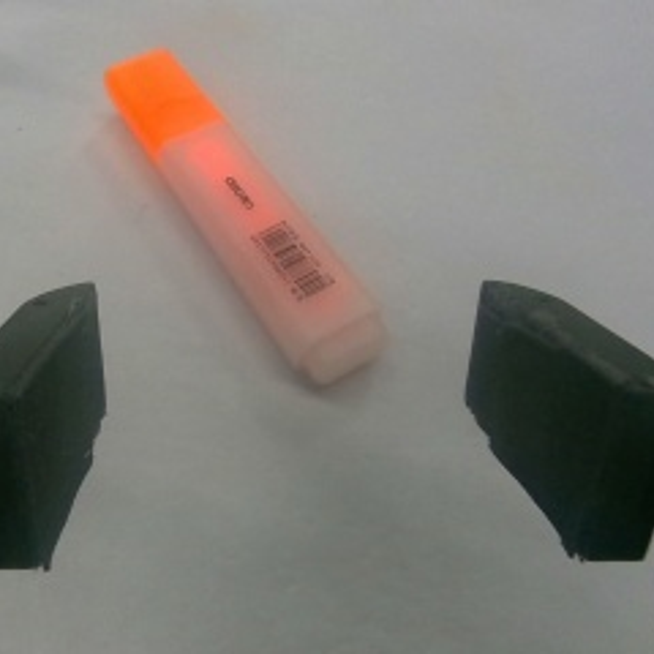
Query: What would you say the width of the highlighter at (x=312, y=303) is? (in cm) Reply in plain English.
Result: The true width of the highlighter at (x=312, y=303) is 2.4 cm.
